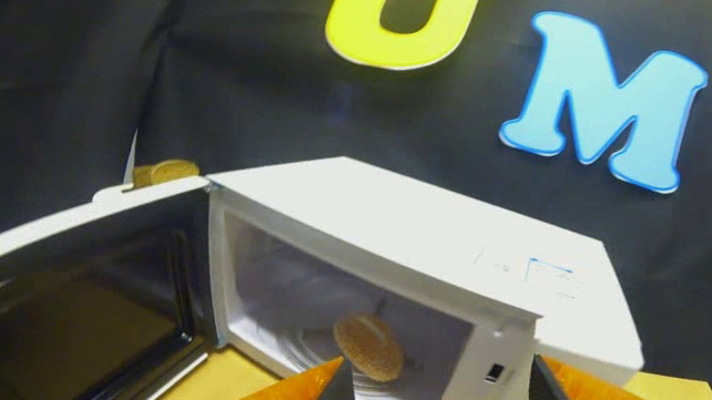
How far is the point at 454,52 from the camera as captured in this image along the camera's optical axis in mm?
536

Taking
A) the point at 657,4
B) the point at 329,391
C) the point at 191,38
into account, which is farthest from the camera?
the point at 191,38

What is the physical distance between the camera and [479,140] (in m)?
0.550

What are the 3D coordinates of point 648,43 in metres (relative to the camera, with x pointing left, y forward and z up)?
(-0.461, 0.385, 0.319)

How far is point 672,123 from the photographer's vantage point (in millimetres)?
396

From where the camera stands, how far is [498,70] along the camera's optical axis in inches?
20.16

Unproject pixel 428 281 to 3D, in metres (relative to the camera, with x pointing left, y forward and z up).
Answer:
(-0.049, 0.237, -0.065)

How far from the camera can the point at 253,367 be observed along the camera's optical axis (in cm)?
40.1

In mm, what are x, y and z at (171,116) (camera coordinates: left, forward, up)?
(465, 763, 228)

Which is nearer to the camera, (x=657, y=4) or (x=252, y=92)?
(x=657, y=4)

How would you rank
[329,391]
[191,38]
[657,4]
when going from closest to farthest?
[329,391], [657,4], [191,38]

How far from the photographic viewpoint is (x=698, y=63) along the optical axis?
345mm

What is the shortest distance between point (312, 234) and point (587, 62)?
1.705 feet

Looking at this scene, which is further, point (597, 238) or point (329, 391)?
point (597, 238)

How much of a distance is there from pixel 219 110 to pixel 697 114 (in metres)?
0.961

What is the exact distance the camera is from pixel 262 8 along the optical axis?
662mm

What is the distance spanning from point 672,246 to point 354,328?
1.816 ft

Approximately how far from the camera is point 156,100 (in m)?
0.757

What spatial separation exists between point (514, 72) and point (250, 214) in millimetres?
466

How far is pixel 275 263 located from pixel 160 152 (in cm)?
51.1

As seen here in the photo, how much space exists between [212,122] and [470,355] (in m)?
0.762

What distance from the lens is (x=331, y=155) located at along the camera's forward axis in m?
0.670

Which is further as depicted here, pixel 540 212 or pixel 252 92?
pixel 252 92
